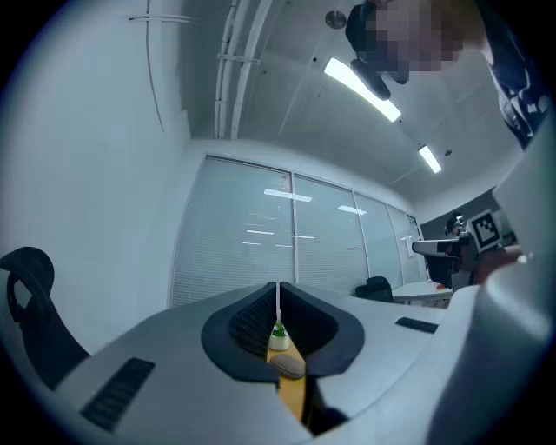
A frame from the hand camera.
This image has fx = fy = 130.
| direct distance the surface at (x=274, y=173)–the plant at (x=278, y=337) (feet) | 5.1 |
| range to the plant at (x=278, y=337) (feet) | 1.7 |
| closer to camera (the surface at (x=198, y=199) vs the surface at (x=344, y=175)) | surface at (x=198, y=199) |
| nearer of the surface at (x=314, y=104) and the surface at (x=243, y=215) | surface at (x=243, y=215) |
